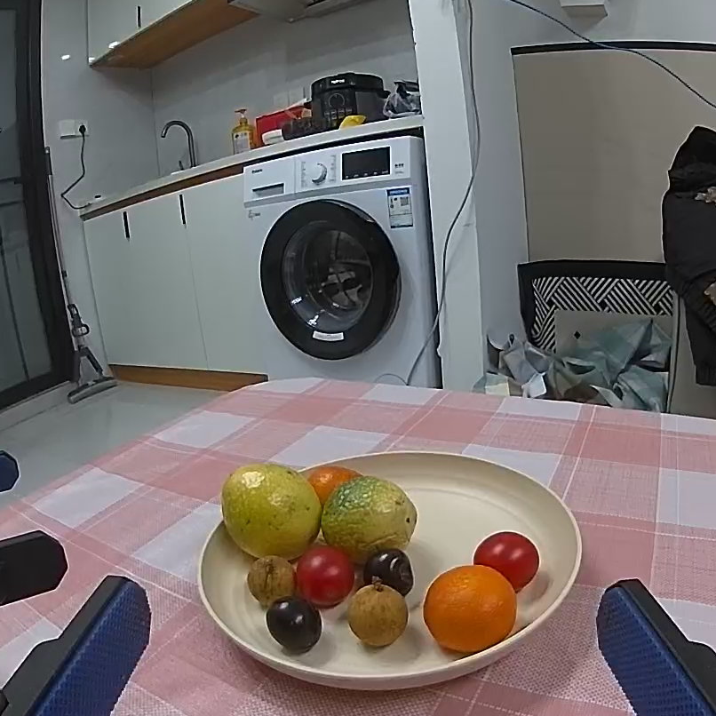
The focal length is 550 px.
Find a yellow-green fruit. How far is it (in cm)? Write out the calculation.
Location: (271, 508)
Edge pixels: (221, 509), (319, 512)
Size in the image = sqrt((319 - 221)^2 + (512 - 509)^2) = 98 px
Physical size: about 5.6 cm
Depth = focal length * physical size / size in the image = 550 * 5.6 / 98 = 31.4 cm
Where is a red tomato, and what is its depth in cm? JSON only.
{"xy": [508, 552], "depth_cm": 26.4}
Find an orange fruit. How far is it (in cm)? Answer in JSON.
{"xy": [469, 608], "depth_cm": 22.6}
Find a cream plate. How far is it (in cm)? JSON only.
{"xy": [464, 500], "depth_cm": 35.6}
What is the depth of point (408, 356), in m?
1.728
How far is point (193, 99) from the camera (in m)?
2.822
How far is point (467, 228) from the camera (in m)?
1.534
